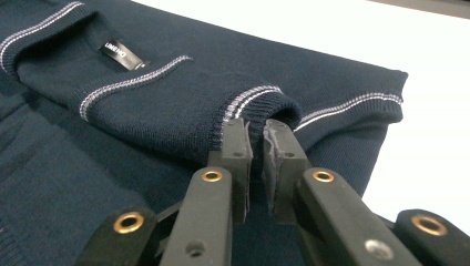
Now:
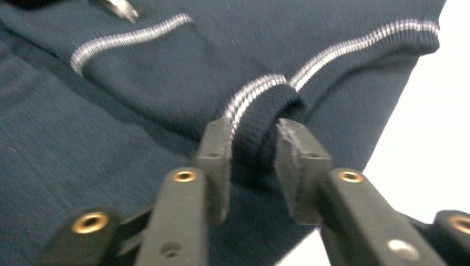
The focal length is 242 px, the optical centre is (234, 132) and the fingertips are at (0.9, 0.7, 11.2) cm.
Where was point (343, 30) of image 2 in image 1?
[324, 97]
